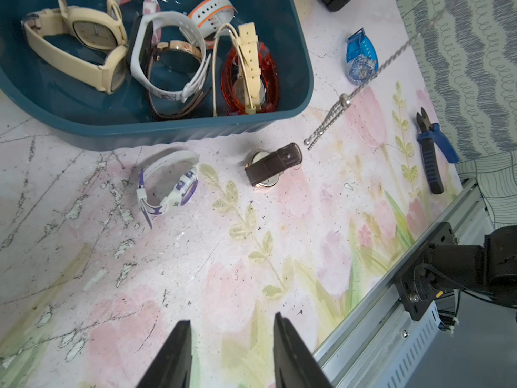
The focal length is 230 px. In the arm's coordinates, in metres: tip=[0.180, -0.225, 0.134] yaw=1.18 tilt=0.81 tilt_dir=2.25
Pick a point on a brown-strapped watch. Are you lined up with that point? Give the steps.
Brown-strapped watch: at (272, 167)
Where the gripper would land if lowered vertically: (169, 293)
Offset right in the picture ≈ 0.086 m
Offset up in the picture ≈ 0.109 m
Picture right, in the arm's axes = (cos(yaw), sin(yaw)) = (cos(1.18), sin(1.18)) = (0.381, 0.925)
Picture up, in the arm's axes = (-sin(yaw), cos(yaw)) = (-0.925, 0.381)
Move = offset right · picture right + offset up · picture up = 0.086 · (0.381, 0.925) + 0.109 · (-0.925, 0.381) = (-0.068, 0.121) m
New position = tip + move = (0.180, -0.225) + (-0.068, 0.121) = (0.112, -0.104) m
Distance to move = √((-0.068)² + 0.121²) = 0.139 m
Lined up (within 0.02 m)? 0.139 ≥ 0.02, so no
